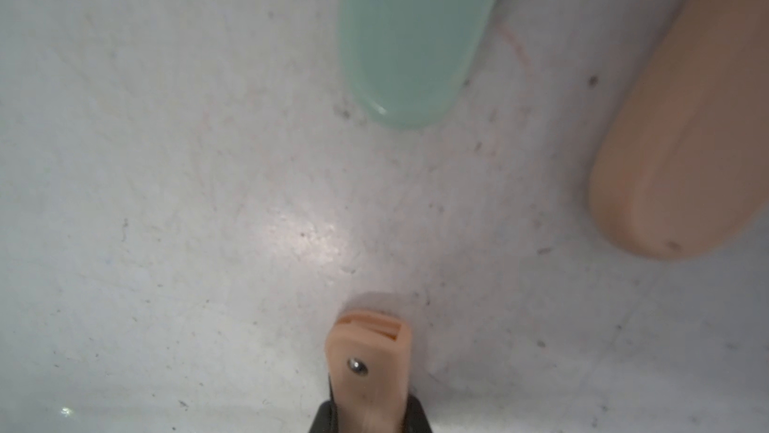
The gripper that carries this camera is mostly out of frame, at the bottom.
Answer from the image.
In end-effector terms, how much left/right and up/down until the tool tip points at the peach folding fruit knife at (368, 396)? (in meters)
0.001 m left, then 0.017 m up
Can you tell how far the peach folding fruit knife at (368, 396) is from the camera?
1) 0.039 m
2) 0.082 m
2
